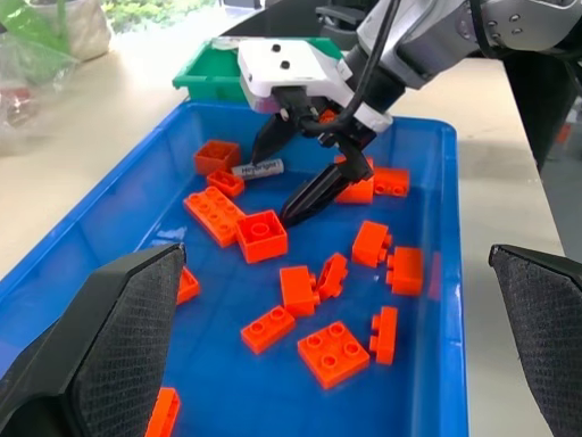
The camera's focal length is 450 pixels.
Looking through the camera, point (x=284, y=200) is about 368 mm away.
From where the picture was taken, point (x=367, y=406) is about 227 mm away.
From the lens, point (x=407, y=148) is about 361 mm away.
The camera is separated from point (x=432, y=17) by 257 mm.
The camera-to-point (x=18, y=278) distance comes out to 231 mm.
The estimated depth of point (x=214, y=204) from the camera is 354 mm.
